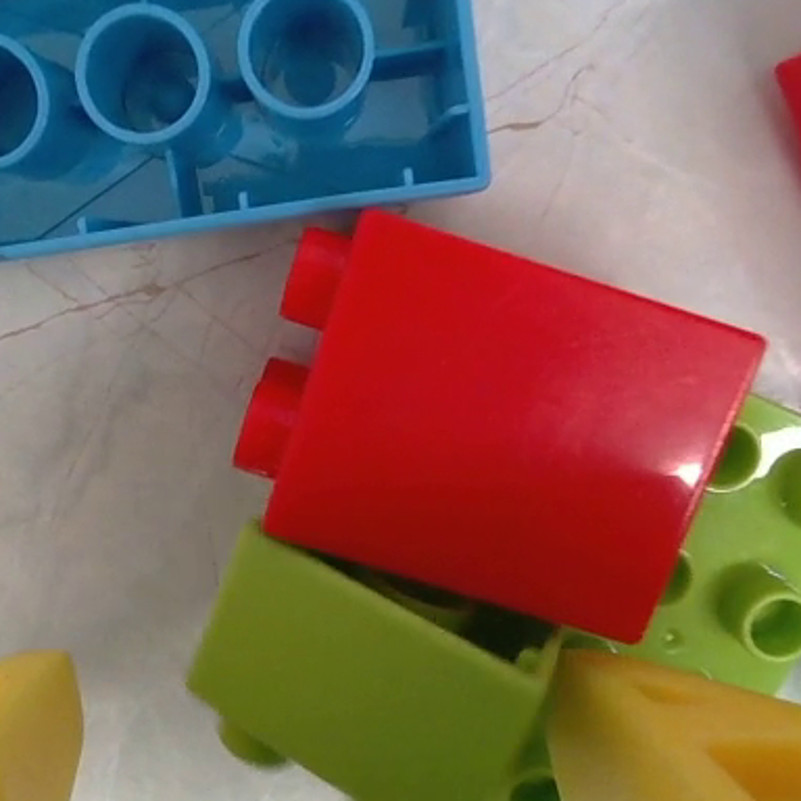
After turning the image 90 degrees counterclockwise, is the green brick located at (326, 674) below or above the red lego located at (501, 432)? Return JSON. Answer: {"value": "below"}
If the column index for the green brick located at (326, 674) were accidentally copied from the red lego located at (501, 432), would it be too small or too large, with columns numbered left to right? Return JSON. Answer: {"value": "too large"}
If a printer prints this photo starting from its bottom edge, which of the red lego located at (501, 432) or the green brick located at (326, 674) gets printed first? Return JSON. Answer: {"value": "the green brick"}
